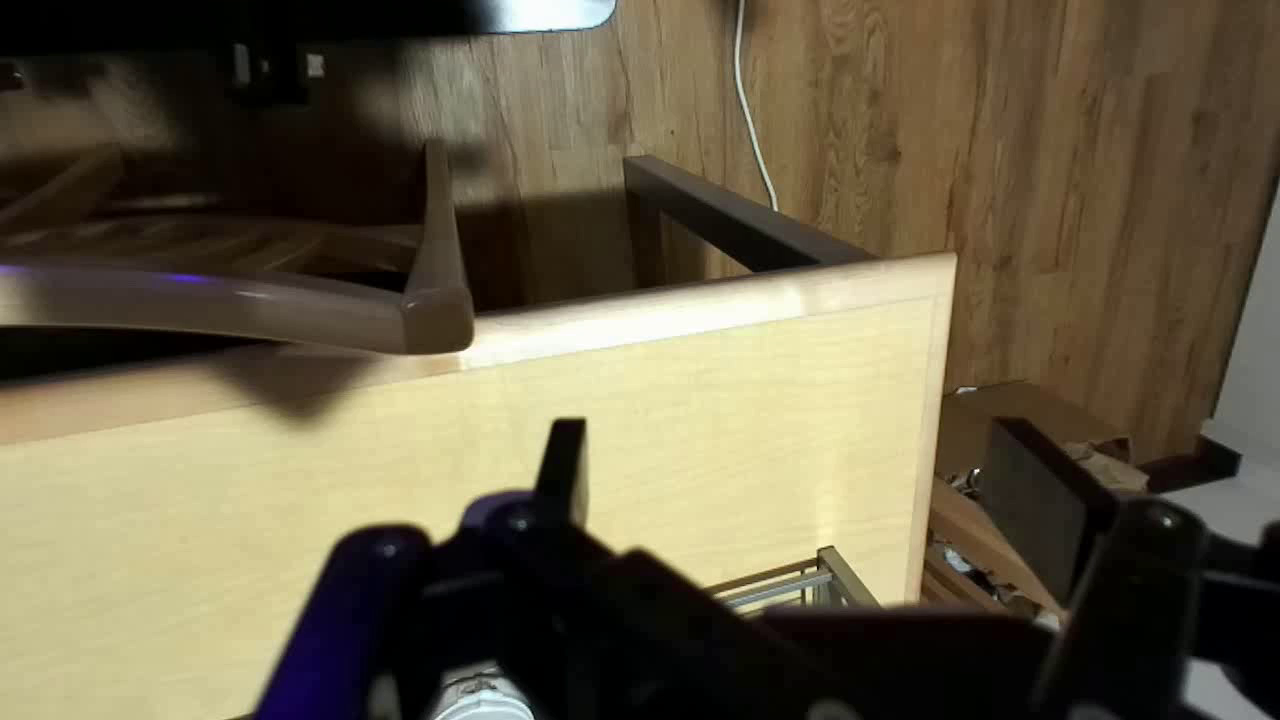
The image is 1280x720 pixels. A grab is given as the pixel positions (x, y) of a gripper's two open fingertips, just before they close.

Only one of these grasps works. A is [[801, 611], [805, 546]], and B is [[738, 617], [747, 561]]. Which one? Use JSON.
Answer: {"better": "A", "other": "off_balance"}

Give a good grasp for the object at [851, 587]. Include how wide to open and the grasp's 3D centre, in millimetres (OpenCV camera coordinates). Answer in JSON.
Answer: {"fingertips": [[805, 607], [813, 553]], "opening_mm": 56, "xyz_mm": [134, 180, 601]}

